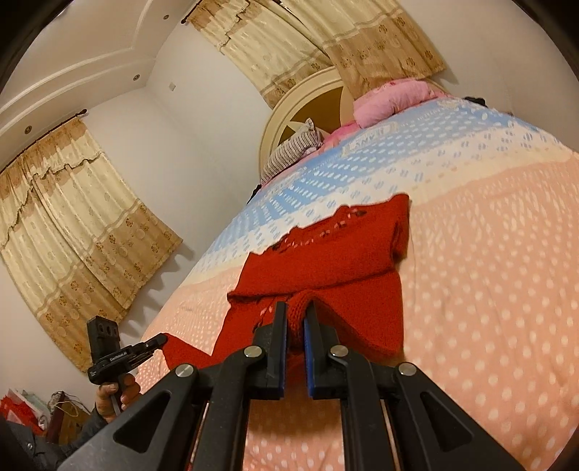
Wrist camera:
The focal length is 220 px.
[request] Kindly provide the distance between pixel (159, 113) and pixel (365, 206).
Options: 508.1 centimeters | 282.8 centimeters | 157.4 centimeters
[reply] 282.8 centimeters
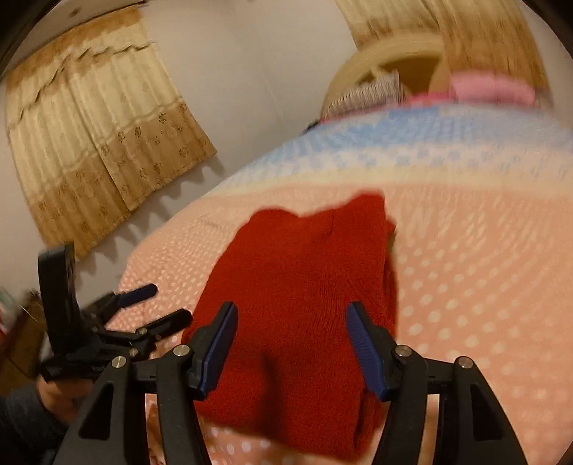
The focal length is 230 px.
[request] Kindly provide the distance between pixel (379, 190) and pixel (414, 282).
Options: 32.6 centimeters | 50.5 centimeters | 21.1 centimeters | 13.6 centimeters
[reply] 21.1 centimeters
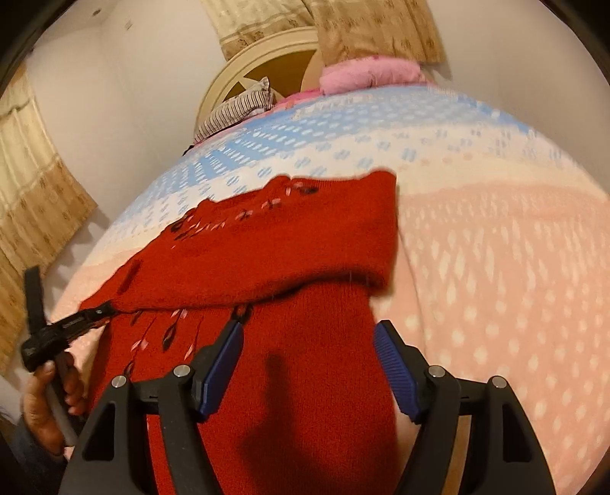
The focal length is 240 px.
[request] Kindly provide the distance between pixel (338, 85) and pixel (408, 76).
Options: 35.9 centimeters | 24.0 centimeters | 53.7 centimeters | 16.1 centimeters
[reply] 35.9 centimeters
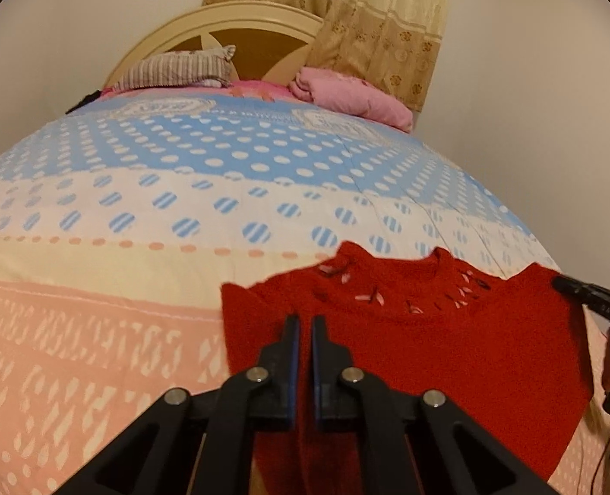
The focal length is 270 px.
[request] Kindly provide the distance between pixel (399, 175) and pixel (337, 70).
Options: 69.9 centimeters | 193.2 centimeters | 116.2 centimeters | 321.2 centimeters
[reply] 116.2 centimeters
